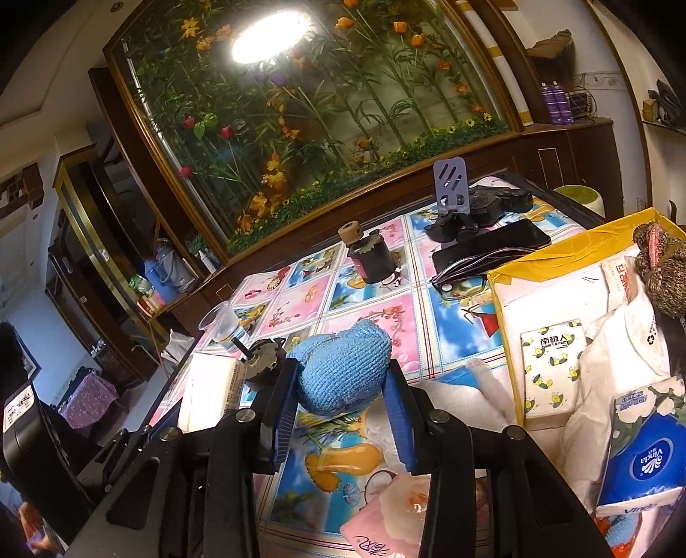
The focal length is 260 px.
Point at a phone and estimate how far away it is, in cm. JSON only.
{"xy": [522, 233], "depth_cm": 28.0}
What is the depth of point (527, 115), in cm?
88.3
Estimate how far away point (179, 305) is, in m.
1.601
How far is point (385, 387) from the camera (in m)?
0.110
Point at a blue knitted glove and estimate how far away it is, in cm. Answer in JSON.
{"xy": [346, 365], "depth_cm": 10.6}
